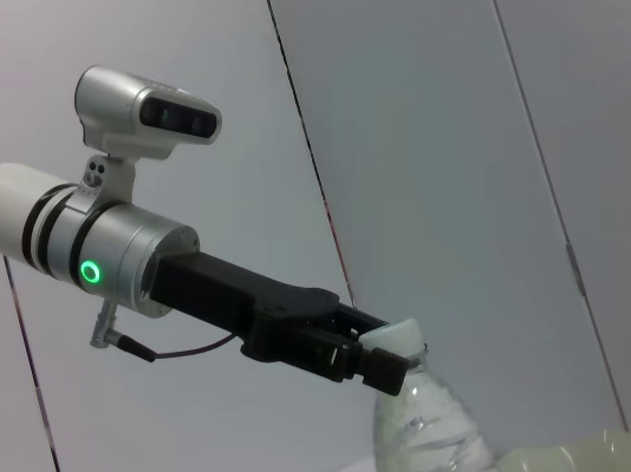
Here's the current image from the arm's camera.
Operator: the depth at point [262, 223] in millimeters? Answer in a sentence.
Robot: From the look of it, point [262, 223] is 946mm from the camera.
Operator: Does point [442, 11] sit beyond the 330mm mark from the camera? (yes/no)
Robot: Yes.
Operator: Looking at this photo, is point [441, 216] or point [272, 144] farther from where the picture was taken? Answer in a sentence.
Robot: From the camera's viewpoint, the farther of point [441, 216] and point [272, 144] is point [272, 144].
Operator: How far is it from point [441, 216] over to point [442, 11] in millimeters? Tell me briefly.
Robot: Measured in 3D, the distance from point [441, 216] to point [442, 11] is 214mm.
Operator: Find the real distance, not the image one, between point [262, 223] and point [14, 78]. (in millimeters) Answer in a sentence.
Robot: The direct distance between point [262, 223] and point [14, 78] works out to 339mm.
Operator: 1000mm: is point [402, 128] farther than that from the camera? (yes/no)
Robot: No.
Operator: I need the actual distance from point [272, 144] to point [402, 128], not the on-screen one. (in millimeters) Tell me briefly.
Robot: Point [272, 144] and point [402, 128] are 231mm apart.
